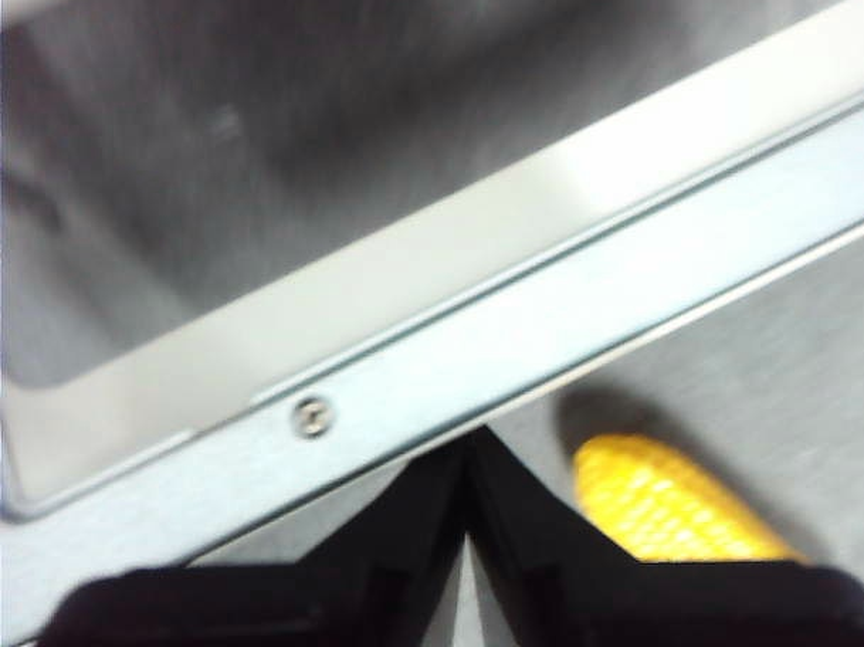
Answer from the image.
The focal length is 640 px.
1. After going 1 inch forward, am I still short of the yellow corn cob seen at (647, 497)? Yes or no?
yes
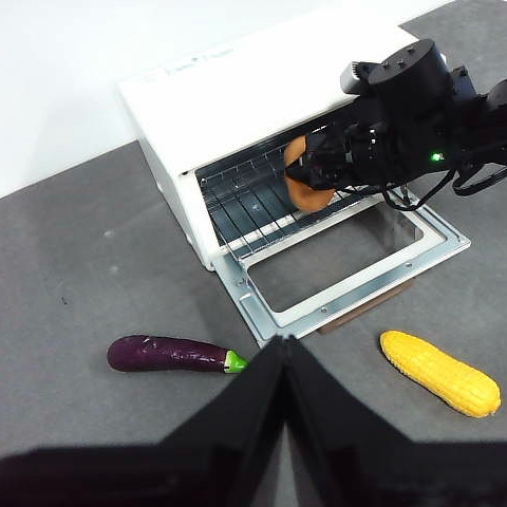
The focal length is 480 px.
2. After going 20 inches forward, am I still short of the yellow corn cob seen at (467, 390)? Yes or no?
no
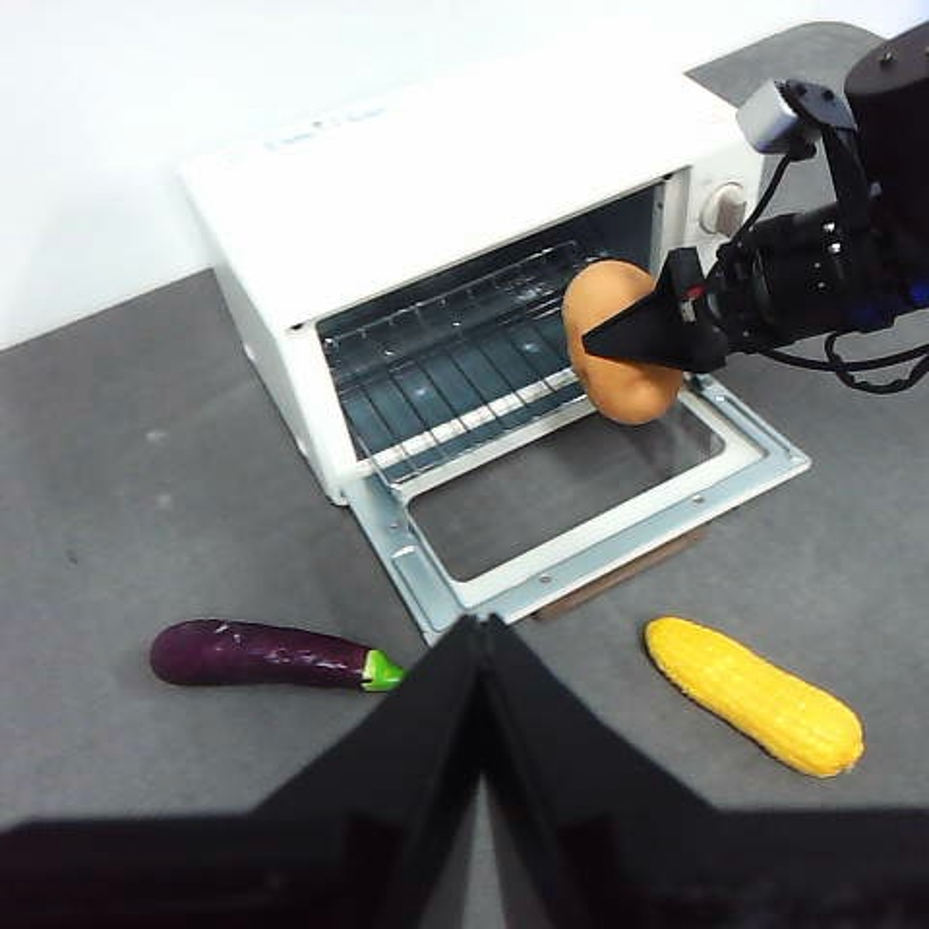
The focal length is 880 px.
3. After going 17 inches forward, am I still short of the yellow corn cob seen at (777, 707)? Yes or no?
no
